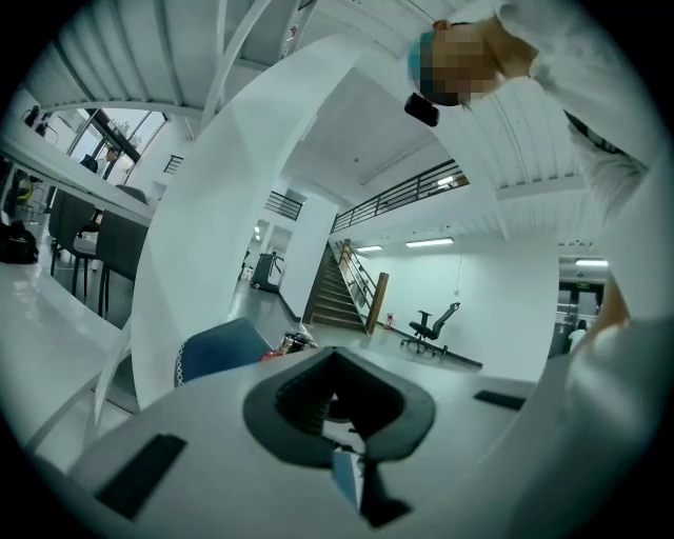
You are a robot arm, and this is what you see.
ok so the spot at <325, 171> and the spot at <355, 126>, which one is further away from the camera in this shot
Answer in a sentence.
The spot at <325, 171> is the farther one.

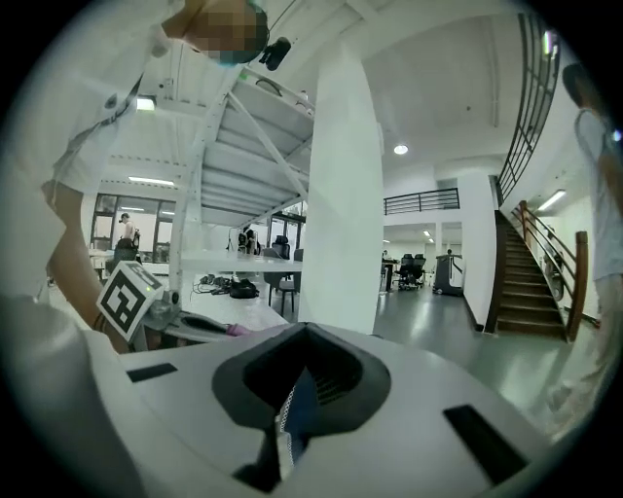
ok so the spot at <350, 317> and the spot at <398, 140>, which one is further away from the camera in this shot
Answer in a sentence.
The spot at <398, 140> is the farther one.

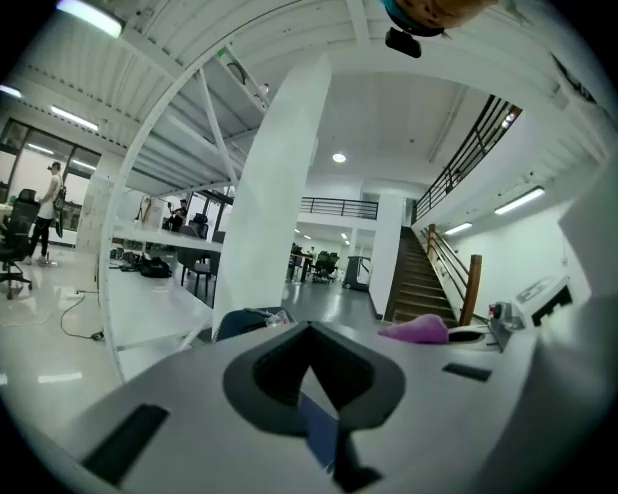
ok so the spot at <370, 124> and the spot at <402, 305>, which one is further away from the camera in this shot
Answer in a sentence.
The spot at <370, 124> is the farther one.

